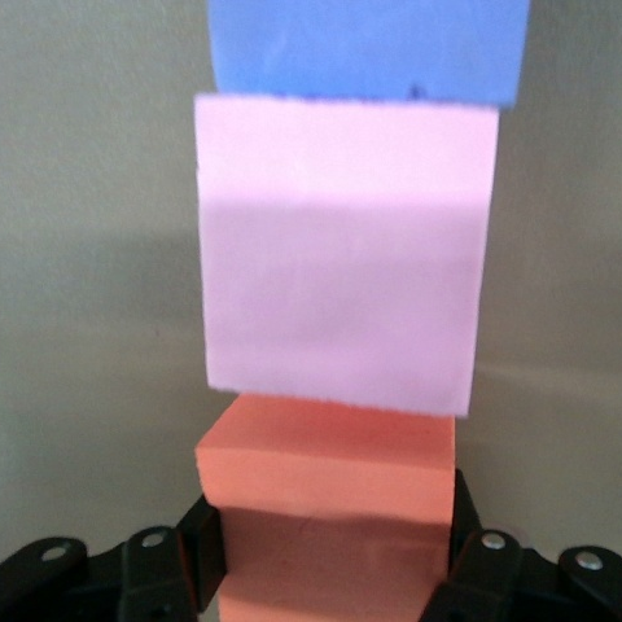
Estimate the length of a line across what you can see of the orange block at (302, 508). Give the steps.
Real size ≈ 6.0 cm
Endpoints: (217, 508), (452, 508)
Size in the image = 452 - 217 = 235 px
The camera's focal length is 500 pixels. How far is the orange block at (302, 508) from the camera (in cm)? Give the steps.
Depth = focal length × real size / size in the image = 500 × 6.0 / 235 = 12.8 cm
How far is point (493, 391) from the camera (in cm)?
17.2
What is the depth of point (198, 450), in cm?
12.3
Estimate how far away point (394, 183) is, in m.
0.098
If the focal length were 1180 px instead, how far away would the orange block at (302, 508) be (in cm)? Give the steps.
Depth = focal length × real size / size in the image = 1180 × 6.0 / 235 = 30.1 cm
